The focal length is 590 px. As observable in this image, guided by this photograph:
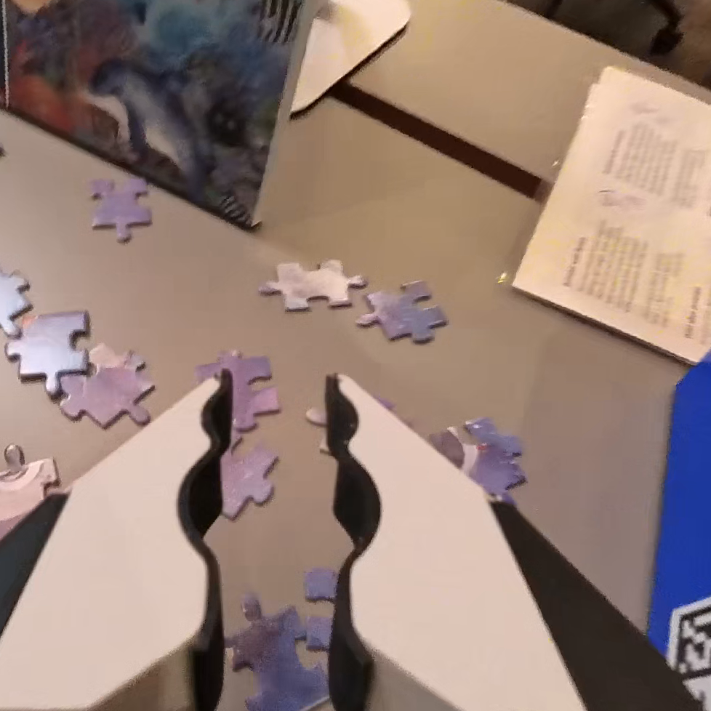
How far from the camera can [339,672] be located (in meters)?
0.074

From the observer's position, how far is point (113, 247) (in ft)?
0.883

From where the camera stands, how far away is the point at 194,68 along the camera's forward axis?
26.5 centimetres

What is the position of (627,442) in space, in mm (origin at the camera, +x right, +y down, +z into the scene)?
(111, 40, 260)

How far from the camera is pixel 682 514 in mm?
224

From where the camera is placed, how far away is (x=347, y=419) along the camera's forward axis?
0.391 feet

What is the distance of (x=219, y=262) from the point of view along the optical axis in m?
0.277

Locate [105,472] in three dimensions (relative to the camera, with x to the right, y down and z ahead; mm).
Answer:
(-43, 20, 92)

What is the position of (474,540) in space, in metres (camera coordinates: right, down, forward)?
(0.017, 0.028, 0.086)

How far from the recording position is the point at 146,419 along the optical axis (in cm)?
22.0

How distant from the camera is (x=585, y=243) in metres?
0.326

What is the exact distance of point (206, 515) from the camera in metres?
0.100
